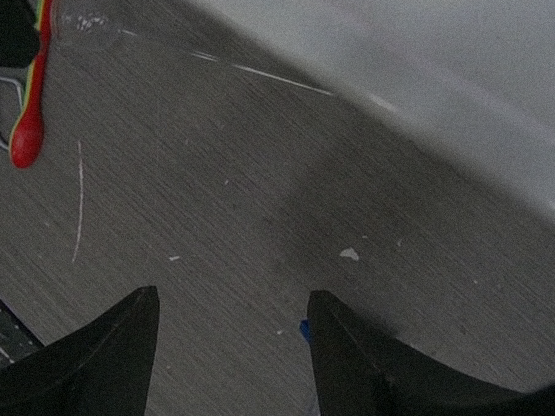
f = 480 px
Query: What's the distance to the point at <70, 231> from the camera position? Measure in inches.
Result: 12.1 in.
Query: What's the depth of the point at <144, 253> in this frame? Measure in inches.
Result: 11.8 in.
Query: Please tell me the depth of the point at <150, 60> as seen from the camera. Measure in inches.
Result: 11.5 in.
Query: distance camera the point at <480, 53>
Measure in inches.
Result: 10.0 in.
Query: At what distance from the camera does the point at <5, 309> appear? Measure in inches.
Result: 12.6 in.
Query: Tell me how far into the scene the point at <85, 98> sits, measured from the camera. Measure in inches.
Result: 11.9 in.
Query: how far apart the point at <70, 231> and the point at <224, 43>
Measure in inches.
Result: 6.1 in.
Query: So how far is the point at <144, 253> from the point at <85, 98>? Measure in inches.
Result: 4.1 in.
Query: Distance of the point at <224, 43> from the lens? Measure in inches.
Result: 11.2 in.
